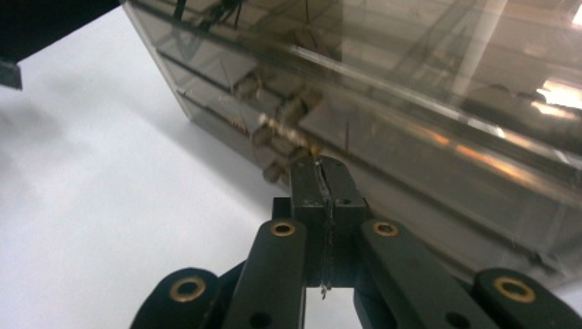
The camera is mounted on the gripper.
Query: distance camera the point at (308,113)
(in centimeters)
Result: 12.4 centimetres.
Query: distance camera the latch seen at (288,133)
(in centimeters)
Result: 14.8 centimetres.
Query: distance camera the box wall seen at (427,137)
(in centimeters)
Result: 9.2 centimetres.
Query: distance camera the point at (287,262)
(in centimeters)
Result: 6.1 centimetres.
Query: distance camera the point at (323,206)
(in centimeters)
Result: 7.9 centimetres.
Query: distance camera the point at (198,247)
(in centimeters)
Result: 18.7 centimetres.
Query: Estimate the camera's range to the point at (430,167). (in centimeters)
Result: 10.0 centimetres.
